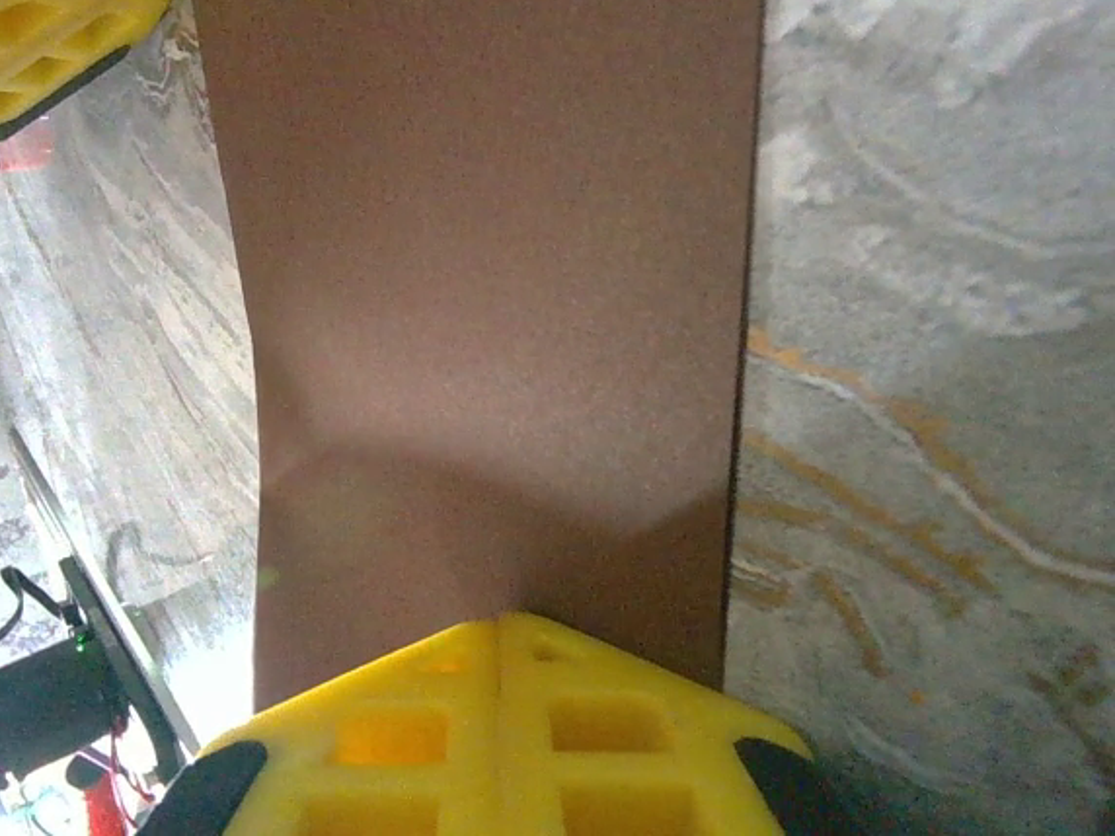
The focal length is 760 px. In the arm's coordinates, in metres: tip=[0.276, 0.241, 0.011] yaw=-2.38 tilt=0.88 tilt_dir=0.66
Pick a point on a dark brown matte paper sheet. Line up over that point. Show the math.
Dark brown matte paper sheet: pixel (492, 232)
Spot straight below the gripper: (521, 645)
Error right in the image ≈ -0.002 m
Error up in the image ≈ 0.052 m
Image right, in the arm's axes = (cos(yaw), sin(yaw)) = (cos(-2.38), sin(-2.38)) = (-0.724, -0.690)
Image up, in the arm's axes = (-sin(yaw), cos(yaw)) = (0.690, -0.724)
Move = error right × image right + error up × image up = -0.002 × (-0.724, -0.690) + 0.052 × (0.690, -0.724) = (0.037, -0.036) m
Goal = tip + move = (0.276, 0.241) + (0.037, -0.036) = (0.313, 0.205) m
Length of the move = √(0.037² + (-0.036)²) = 0.052 m
Lined up before the move (within 0.02 m)? 0.052 ≥ 0.02, so no
